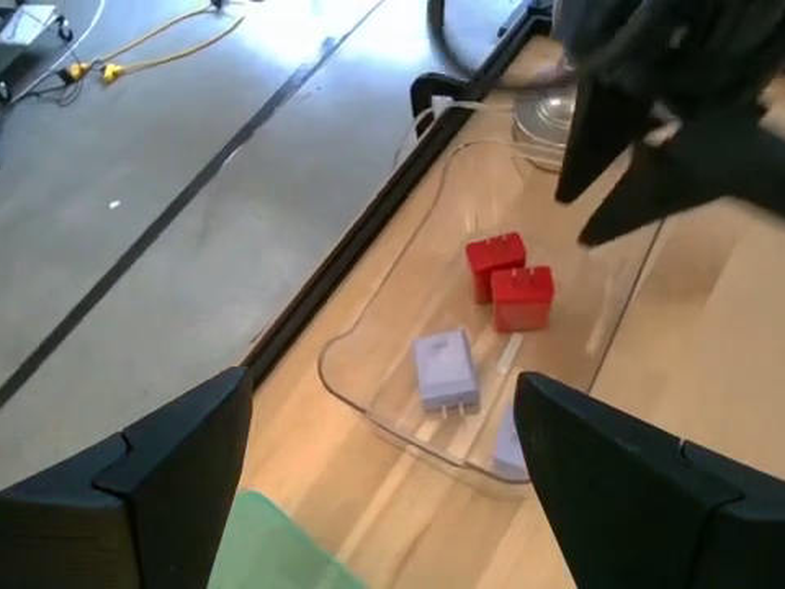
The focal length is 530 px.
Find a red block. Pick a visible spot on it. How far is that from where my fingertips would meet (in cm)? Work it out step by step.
Where the fingertips would meet: pixel (381, 392), depth: about 11.0 cm
Red block: pixel (496, 254), depth: about 43.3 cm
Ahead = object depth - fingertip depth = 43.3 - 11.0 = 32.3 cm
Right of the fingertips: about 12.4 cm
Down from the fingertips: about -5.6 cm
Distance = sqrt(ahead^2 + right^2 + down^2) = sqrt(32.3^2 + 12.4^2 + (-5.6)^2) = 35.0 cm
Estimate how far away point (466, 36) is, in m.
2.087
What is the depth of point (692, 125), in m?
0.228
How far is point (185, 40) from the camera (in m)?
2.594
